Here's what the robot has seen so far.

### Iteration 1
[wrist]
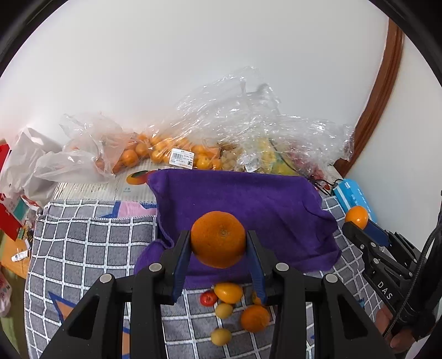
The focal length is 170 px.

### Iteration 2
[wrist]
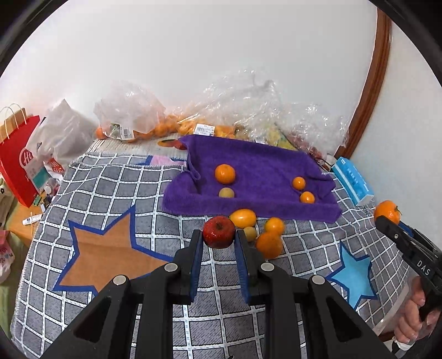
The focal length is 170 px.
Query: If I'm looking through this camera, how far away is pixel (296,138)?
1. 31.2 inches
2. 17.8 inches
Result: 2.
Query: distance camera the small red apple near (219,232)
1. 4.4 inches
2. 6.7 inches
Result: 1.
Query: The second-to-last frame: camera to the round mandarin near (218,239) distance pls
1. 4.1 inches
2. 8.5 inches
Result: 1.
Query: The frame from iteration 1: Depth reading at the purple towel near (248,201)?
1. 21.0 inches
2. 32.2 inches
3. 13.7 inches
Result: 3.
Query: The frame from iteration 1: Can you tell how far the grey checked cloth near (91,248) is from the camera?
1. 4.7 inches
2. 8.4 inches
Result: 2.
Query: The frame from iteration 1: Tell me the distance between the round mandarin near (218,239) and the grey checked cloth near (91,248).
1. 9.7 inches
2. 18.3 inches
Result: 1.
